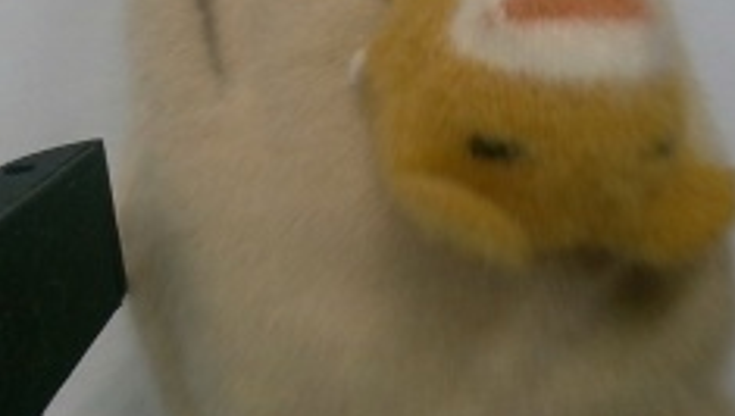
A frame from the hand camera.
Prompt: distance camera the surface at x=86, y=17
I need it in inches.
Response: 5.9 in

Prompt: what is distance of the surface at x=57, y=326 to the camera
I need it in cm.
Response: 7.5 cm

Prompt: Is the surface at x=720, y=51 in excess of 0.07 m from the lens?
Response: yes

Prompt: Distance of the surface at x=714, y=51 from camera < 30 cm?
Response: yes

